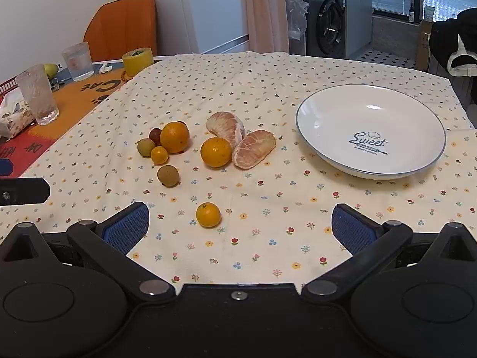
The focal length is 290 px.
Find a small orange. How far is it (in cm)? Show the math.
Location: (216, 150)
Edge pixels: (202, 159), (230, 145)
Size in pixels = √((230 − 202)² + (159 − 145)²) = 31 px
Physical size ≈ 3.9 cm
Depth = focal length × physical size / size in pixels = 290 × 3.9 / 31 = 36.5 cm
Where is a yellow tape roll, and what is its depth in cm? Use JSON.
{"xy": [136, 60], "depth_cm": 66.8}
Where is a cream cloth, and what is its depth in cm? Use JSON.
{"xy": [272, 235], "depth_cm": 27.1}
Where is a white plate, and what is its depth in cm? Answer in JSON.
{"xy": [370, 131], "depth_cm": 37.8}
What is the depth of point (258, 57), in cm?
63.4
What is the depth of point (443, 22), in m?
0.946
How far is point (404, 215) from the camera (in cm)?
26.1
